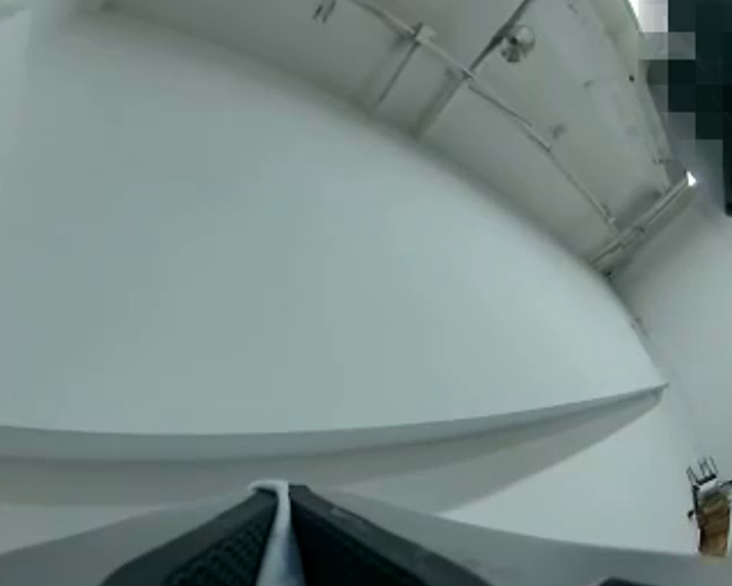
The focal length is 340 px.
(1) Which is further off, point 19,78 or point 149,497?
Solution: point 19,78
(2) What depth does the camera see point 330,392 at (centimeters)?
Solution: 42.8
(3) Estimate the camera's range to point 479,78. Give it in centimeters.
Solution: 172.8
